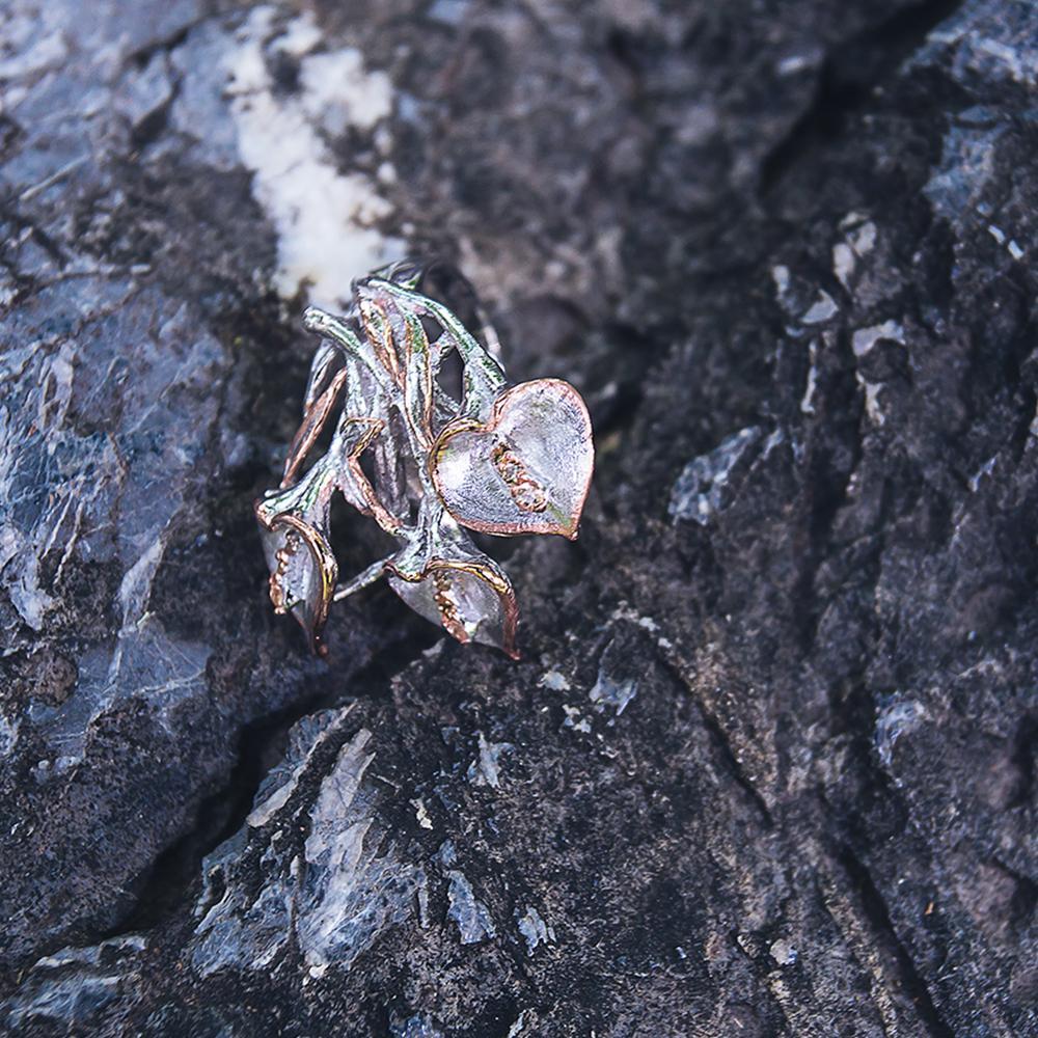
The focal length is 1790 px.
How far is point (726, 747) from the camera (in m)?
0.137
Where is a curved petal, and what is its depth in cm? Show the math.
Location: (519, 462)
Endpoints: (446, 508), (590, 418)
Size in the image = √((590 - 446)² + (508 - 418)²) = 170 px
True size ≈ 1.3 cm
Distance from the camera = focal length × true size / size in the image = 1790 × 1.3 / 170 = 13.7 cm
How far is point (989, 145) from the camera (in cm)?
14.6
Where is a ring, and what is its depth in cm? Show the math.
Location: (420, 460)
Endpoints: (411, 606), (439, 267)
Size in the image = √((439 - 411)² + (606 - 267)²) = 340 px
True size ≈ 2.6 cm
Distance from the camera = focal length × true size / size in the image = 1790 × 2.6 / 340 = 13.7 cm
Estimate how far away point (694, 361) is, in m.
0.153
